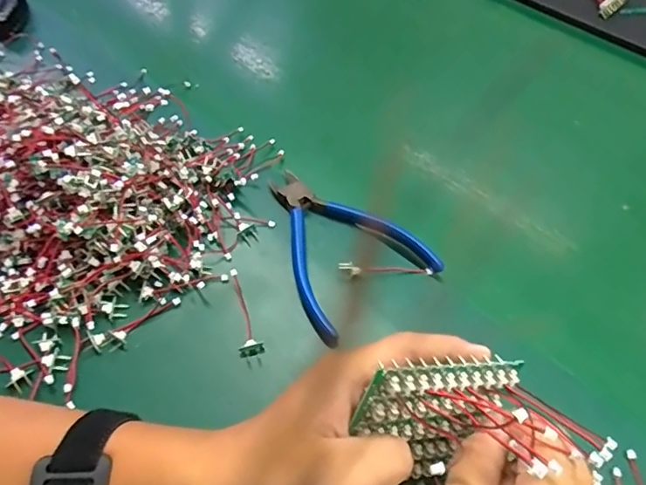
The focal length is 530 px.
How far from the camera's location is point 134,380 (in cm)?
33.7

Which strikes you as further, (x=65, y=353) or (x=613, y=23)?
(x=613, y=23)

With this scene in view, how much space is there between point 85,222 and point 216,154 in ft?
0.389

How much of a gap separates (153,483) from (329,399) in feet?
0.289

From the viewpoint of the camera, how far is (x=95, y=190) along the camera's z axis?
0.350 metres

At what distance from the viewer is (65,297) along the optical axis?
0.349m

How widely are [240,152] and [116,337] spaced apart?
0.180 meters

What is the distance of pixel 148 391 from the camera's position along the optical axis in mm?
334

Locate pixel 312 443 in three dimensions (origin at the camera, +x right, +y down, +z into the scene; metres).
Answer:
(-0.004, 0.087, 0.228)

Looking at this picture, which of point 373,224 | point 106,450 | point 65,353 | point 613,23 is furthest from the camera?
point 613,23

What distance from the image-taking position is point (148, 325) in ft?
1.172

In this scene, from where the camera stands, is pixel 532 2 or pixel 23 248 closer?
pixel 23 248

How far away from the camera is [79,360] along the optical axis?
34.0cm

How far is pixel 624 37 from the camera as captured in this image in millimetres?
591

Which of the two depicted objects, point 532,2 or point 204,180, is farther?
point 532,2

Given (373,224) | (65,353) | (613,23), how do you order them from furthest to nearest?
1. (613,23)
2. (373,224)
3. (65,353)

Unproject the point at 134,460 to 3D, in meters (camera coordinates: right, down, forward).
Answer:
(-0.087, 0.100, 0.243)

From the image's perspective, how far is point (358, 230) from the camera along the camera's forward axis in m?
0.409

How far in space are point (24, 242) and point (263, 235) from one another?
164 mm

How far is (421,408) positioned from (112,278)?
0.746ft

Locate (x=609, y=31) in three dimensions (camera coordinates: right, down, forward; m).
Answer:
(0.324, -0.238, 0.597)

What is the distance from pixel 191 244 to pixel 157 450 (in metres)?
0.167

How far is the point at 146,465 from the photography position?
24.2cm
